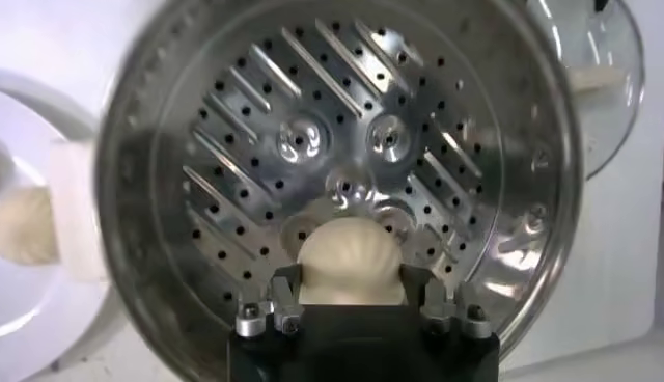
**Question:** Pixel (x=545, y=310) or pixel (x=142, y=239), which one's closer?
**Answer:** Pixel (x=142, y=239) is closer to the camera.

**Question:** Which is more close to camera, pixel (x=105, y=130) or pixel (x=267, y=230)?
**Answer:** Closer: pixel (x=105, y=130)

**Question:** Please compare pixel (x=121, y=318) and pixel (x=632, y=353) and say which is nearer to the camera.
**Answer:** It looks like pixel (x=121, y=318) is nearer.

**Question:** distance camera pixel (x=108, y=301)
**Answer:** I'd say 0.378 meters.

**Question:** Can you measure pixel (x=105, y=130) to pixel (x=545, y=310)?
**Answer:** 0.590 meters or so.

